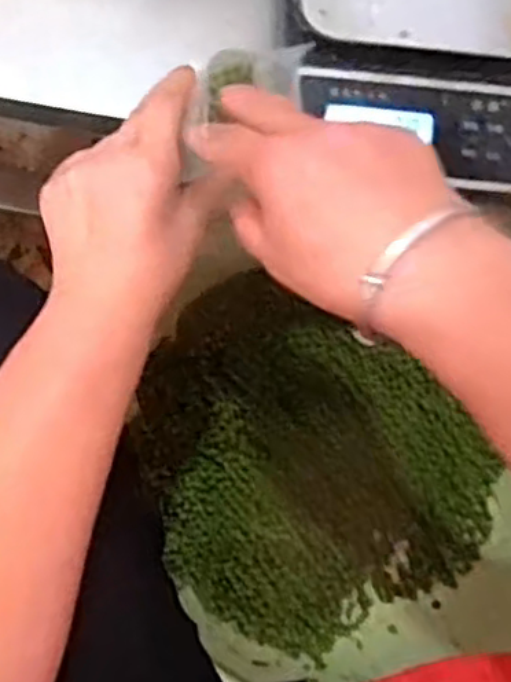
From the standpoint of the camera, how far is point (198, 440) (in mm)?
683

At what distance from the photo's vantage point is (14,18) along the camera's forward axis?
50.5cm

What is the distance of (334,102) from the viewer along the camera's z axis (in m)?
0.49

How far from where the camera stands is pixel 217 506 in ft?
2.22

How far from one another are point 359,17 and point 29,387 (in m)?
0.27

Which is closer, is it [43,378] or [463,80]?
[43,378]

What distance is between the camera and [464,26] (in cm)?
49.2

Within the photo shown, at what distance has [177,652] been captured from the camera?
19.89 inches

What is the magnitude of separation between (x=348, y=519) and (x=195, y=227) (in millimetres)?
355

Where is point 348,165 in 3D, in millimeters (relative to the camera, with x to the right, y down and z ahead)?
(36, -70, 349)

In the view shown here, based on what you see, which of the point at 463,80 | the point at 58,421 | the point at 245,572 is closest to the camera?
the point at 58,421

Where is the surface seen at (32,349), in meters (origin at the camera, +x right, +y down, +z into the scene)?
(-0.105, 0.004, 0.408)

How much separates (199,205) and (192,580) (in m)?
0.34

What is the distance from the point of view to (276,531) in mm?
670

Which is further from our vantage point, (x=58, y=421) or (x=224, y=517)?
(x=224, y=517)

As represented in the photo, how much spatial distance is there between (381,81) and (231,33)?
0.10m

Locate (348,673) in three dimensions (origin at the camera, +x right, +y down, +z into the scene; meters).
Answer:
(0.059, 0.223, 0.662)

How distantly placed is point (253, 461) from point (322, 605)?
11.4 centimetres

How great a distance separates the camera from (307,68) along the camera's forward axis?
484 mm

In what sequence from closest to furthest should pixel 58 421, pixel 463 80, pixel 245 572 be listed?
1. pixel 58 421
2. pixel 463 80
3. pixel 245 572

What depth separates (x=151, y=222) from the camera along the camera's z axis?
16.10 inches

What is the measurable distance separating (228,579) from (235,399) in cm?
12.7

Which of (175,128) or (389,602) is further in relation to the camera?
(389,602)
